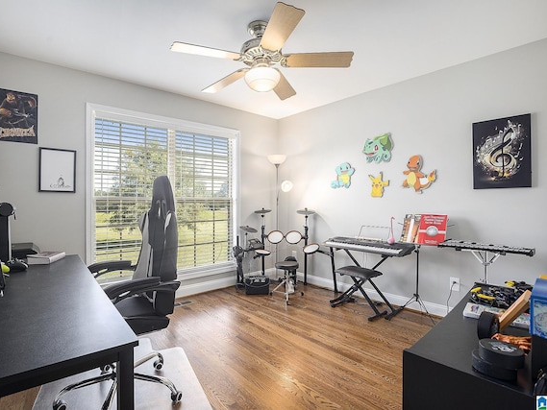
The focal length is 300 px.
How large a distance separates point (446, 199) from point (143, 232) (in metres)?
2.92

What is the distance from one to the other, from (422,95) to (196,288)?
354 centimetres

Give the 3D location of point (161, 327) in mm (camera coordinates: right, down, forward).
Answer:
(-685, 748, 1801)

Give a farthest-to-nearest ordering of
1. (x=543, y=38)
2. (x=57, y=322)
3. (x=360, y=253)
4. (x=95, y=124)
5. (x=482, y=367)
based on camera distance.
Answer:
1. (x=360, y=253)
2. (x=95, y=124)
3. (x=543, y=38)
4. (x=57, y=322)
5. (x=482, y=367)

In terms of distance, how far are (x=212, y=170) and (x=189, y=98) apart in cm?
98

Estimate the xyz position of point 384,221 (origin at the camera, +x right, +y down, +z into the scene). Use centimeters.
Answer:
(132, 20, 362)

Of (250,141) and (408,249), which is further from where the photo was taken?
(250,141)

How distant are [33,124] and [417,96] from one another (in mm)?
3910

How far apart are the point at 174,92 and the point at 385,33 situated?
247 centimetres

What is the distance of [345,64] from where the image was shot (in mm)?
2215

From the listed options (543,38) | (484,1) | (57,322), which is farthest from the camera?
(543,38)

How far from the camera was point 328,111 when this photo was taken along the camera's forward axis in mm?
4175

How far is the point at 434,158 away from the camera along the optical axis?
3.23 m

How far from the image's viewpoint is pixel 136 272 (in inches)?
84.7

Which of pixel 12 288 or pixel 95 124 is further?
pixel 95 124

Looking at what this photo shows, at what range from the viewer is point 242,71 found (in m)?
2.38

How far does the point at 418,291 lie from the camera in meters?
3.36

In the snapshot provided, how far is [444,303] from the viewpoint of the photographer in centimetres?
316

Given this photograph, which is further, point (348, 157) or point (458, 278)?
point (348, 157)

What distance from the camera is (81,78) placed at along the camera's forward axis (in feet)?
9.90

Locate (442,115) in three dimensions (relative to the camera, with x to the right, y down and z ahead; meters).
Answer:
(1.76, -0.93, 3.16)

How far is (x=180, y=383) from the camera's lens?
1.99 meters

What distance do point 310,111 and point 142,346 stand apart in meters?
3.59
